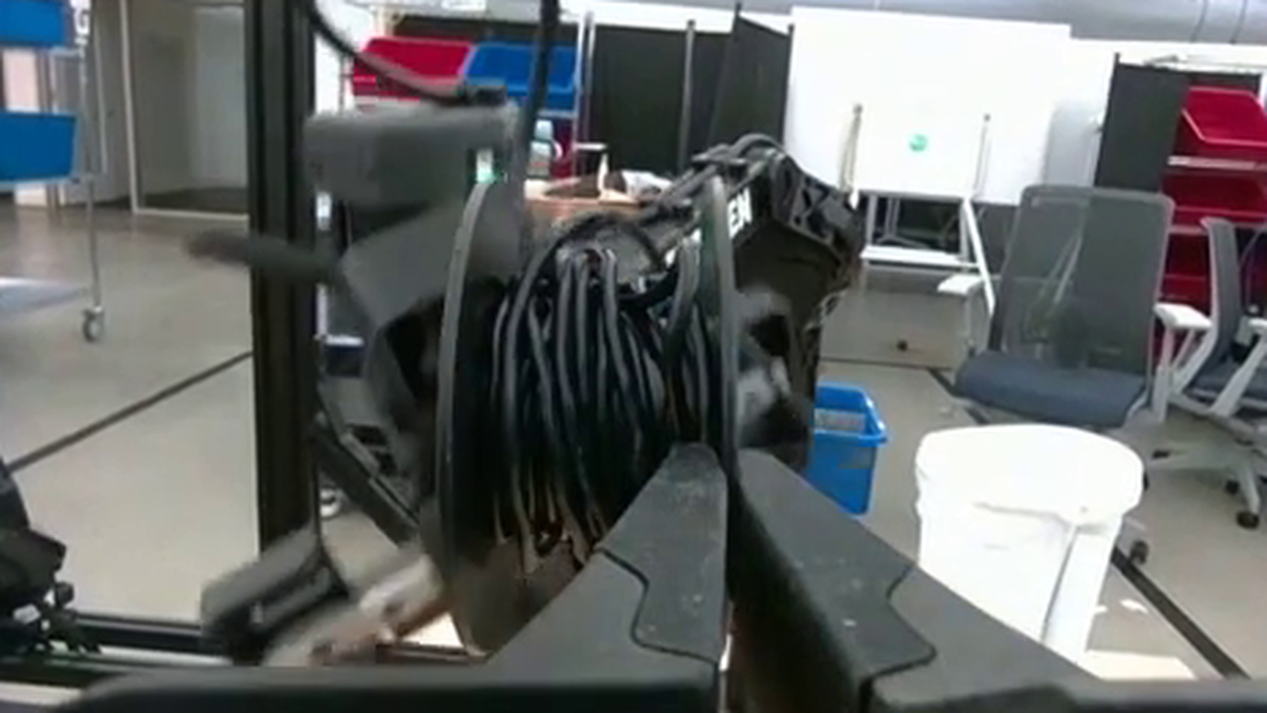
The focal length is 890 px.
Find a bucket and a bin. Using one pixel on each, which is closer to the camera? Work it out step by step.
Bucket: at (1027, 486), depth ≈ 169.5 cm
Bin: at (1227, 130), depth ≈ 427.8 cm
Comparison: 169.5 < 427.8
Answer: bucket
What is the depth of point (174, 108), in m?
5.770
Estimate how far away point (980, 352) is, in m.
3.018
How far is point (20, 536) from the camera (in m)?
0.694
